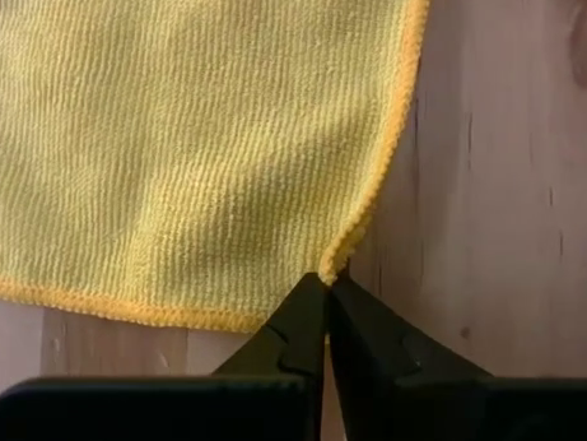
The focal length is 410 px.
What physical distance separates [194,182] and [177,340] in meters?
0.04

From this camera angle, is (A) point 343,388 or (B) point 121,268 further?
(B) point 121,268

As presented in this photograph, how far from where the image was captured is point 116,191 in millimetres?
113

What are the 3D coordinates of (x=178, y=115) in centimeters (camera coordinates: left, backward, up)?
(3.1, -11.2, 2.8)

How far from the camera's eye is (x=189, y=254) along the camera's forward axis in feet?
0.35

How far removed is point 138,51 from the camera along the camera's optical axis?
11.3 cm

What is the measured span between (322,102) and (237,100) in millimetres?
23

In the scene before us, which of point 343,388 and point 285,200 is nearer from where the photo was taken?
point 343,388

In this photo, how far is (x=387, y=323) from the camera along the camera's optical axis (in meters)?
0.07

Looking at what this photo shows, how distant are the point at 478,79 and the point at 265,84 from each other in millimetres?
56

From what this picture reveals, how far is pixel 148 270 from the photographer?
10.8cm

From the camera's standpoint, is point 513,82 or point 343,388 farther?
point 513,82

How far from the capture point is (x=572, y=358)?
10.2cm

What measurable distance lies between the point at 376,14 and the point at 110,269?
98 millimetres

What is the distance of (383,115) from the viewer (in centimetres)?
10.6

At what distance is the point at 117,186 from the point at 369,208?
6.8 cm

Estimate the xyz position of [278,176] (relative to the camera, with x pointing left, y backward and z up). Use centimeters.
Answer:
(0.4, -10.5, 1.1)

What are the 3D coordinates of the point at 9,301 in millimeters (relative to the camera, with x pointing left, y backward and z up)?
(81, -117, -23)

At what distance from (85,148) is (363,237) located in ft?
0.26

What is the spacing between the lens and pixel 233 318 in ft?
0.35

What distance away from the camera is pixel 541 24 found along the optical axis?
0.351ft
